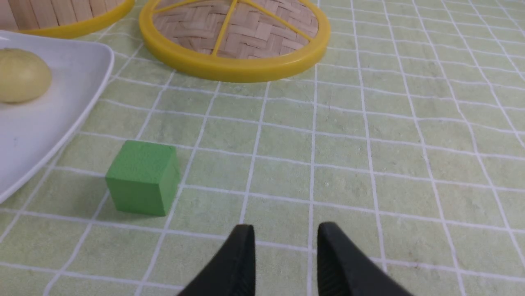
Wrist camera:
Which way would a fan aimed from the woven steamer lid located at (227, 40) at the green cube located at (142, 176) push the air, right or left as seen by the camera? Format: JSON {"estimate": "left"}
In a Ken Burns effect going from the woven steamer lid located at (227, 40) to the green cube located at (142, 176), does the view drift left or right? Format: JSON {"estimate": "left"}
A list sorted from nearest to farthest from the camera puts the green cube located at (142, 176) before the woven steamer lid located at (227, 40). Is that order correct or wrong? Format: JSON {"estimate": "correct"}
